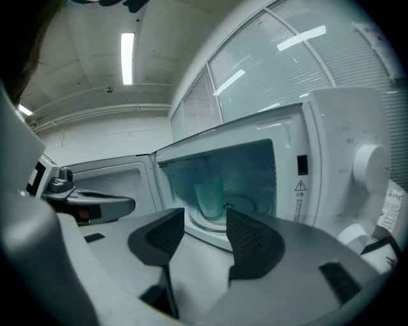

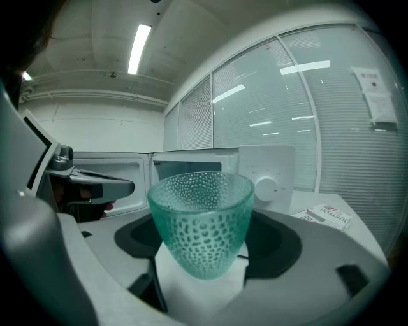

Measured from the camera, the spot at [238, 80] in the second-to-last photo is 0.791 m away.
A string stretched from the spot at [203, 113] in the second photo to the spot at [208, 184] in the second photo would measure 1.515 m.
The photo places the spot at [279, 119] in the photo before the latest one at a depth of 0.087 m.
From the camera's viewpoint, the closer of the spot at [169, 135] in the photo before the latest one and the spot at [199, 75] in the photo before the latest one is the spot at [199, 75] in the photo before the latest one.
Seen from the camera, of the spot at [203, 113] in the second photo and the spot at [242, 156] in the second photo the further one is the spot at [203, 113] in the second photo.
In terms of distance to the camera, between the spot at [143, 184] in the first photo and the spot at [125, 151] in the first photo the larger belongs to the spot at [125, 151] in the first photo.
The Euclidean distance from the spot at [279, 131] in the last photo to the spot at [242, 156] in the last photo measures 0.781 m.
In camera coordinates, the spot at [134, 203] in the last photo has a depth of 0.302 m.
